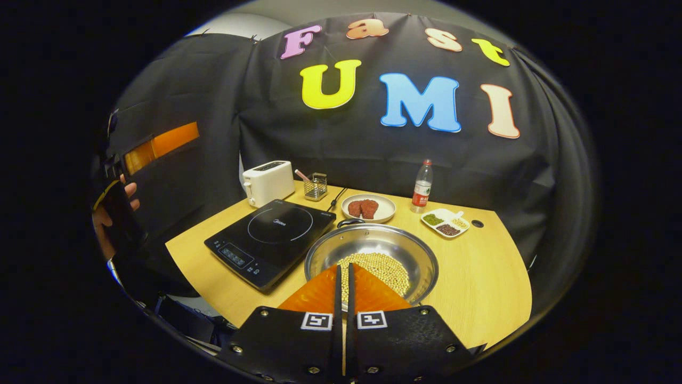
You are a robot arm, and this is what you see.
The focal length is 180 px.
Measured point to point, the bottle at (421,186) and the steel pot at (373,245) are 318 mm apart.
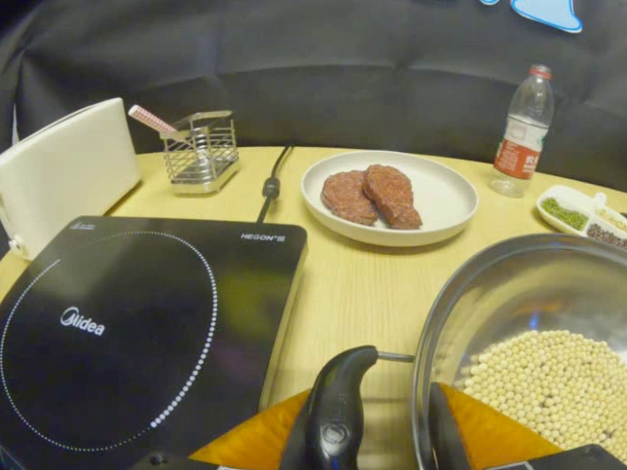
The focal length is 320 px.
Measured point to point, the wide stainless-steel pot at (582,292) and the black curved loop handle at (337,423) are 235 mm apart.
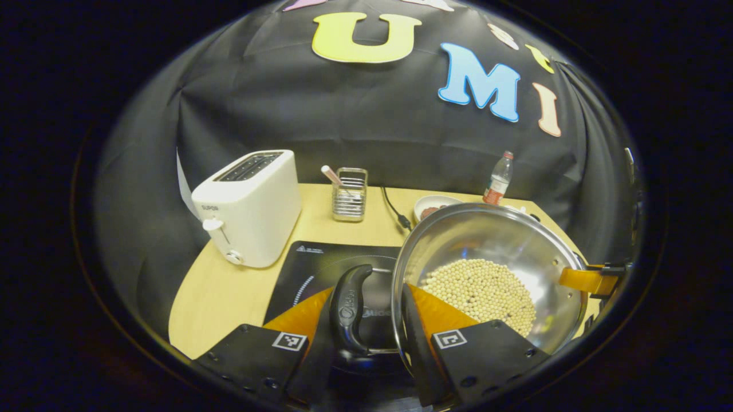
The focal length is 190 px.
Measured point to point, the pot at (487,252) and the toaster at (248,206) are 352 mm apart.
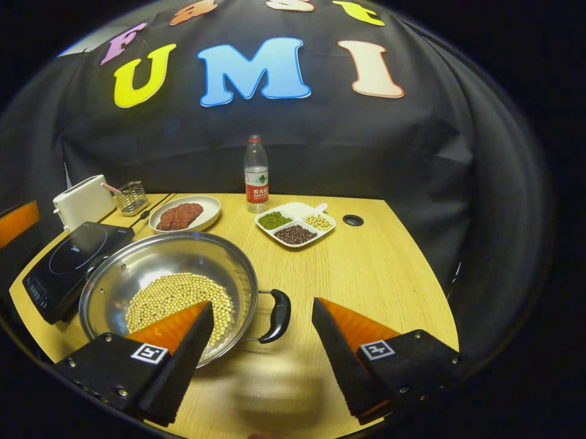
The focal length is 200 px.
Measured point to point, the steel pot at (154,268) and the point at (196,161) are 452 mm apart.
